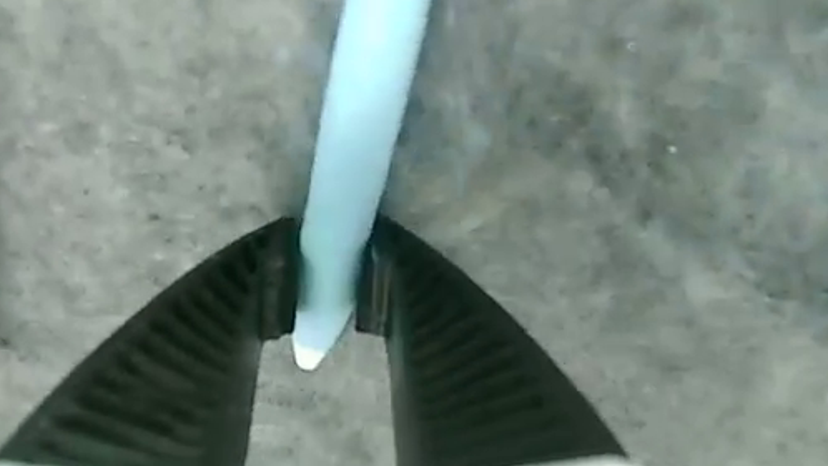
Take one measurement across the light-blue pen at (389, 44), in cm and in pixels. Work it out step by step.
Actual size ~ 1.1 cm
Endpoints: (337, 31), (420, 52)
Apparent size = sqrt((420 - 337)**2 + (52 - 31)**2) = 86 px
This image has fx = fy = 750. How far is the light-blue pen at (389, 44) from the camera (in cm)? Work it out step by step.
Distance = focal length * actual size / apparent size = 750 * 1.1 / 86 = 9.6 cm
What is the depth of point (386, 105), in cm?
10.0
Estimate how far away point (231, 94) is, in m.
0.110
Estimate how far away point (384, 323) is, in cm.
11.3
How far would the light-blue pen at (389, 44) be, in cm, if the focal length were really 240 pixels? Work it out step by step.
Distance = focal length * actual size / apparent size = 240 * 1.1 / 86 = 3.1 cm
